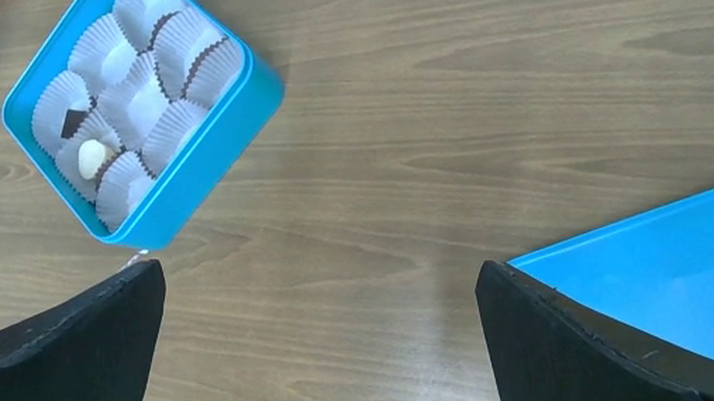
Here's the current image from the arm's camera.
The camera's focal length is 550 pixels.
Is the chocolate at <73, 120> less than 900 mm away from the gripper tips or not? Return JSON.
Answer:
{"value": true}
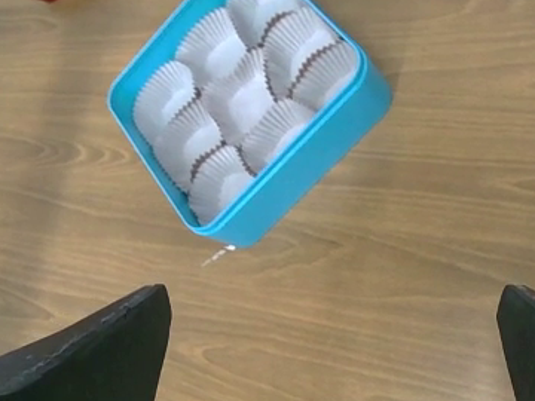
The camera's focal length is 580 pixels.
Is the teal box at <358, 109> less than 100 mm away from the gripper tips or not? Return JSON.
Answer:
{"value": false}
